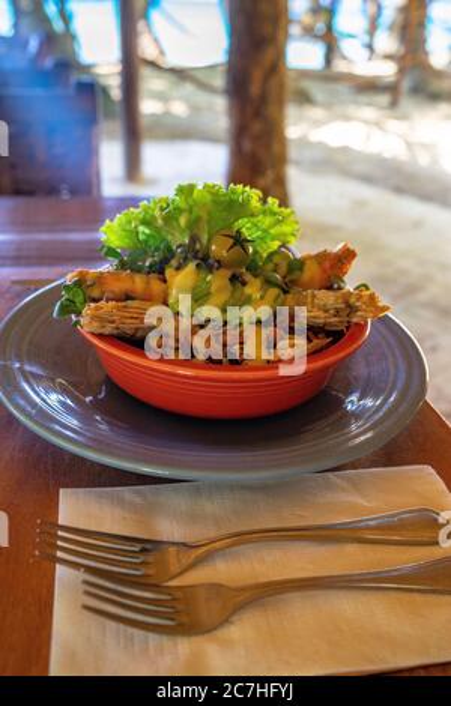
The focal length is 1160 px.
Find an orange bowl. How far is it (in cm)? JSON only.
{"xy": [221, 380], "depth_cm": 61.0}
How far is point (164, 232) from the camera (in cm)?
65.2
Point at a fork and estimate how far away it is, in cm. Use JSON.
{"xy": [190, 553], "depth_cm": 56.0}
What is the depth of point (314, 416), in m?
0.64
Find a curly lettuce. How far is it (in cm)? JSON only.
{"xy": [199, 221], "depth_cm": 64.2}
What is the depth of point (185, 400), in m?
0.63
